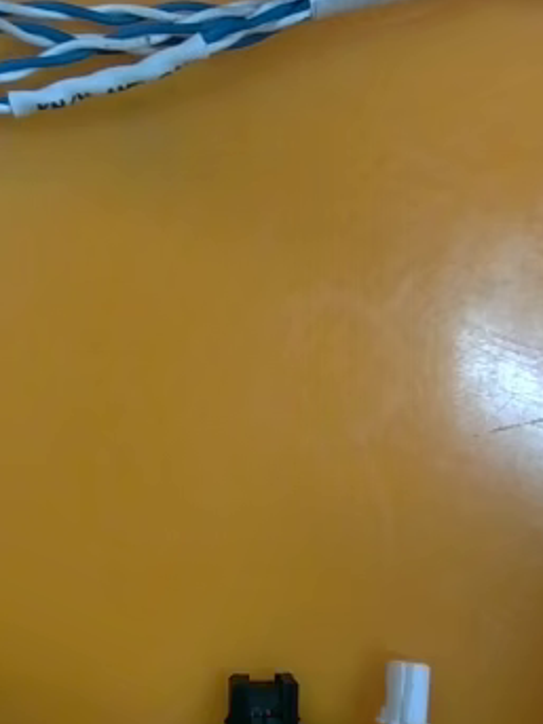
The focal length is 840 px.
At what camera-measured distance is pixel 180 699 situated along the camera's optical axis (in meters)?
0.10

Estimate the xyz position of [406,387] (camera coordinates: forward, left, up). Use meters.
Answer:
(0.108, -0.017, -0.003)

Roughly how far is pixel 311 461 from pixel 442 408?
1.9 centimetres

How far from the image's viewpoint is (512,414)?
0.11m

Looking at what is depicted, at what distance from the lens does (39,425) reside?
0.326ft

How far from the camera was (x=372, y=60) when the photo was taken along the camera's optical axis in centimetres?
10.6

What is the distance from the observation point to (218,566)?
10.4 centimetres

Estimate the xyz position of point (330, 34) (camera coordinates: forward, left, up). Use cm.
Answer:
(10.4, -0.7, 4.0)

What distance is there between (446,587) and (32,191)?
0.07 metres

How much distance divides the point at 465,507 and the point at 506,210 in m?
0.04

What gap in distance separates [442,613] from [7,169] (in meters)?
0.08

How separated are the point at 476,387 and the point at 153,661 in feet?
0.18

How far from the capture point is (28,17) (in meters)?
0.10

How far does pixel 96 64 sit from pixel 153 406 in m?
0.04

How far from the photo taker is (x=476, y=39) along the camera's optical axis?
108 mm

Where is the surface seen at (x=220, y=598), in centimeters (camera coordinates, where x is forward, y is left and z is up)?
(10.5, 0.6, -3.0)

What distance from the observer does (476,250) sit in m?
0.11

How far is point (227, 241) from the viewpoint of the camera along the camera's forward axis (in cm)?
10.3
